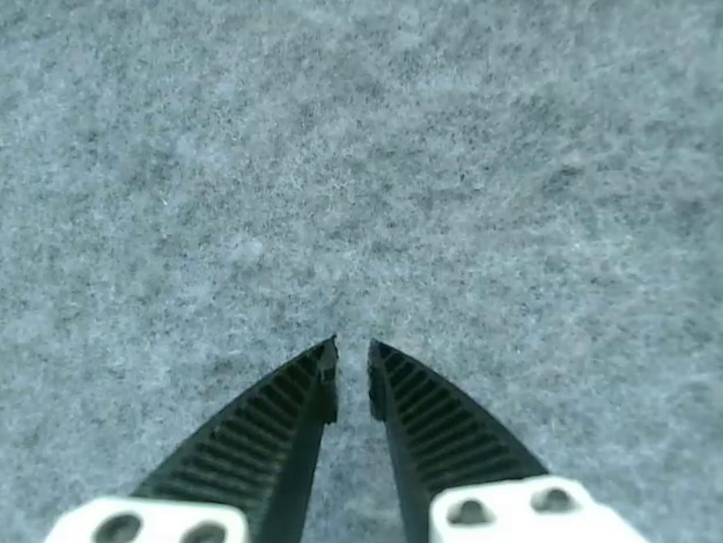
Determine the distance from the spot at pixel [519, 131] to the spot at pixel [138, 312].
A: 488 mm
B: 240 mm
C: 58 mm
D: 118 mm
D
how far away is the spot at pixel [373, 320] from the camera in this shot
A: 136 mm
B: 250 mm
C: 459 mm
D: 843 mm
A
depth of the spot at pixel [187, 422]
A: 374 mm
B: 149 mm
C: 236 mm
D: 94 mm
B
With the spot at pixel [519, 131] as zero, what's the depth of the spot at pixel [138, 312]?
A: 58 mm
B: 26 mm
B
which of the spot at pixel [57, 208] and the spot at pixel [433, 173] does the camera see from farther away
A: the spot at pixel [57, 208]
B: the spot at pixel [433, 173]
A
